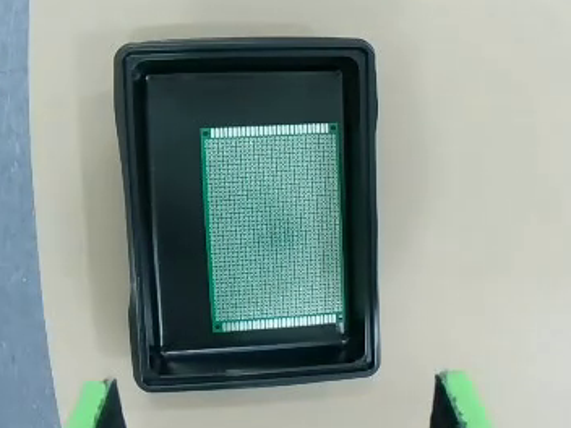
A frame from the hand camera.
> how long is the tray actually, not in the image
Report lengths in cm. Number only.
19.0
> Tell me the width of the tray in the real world. Report lengths in cm. Number only.
13.2
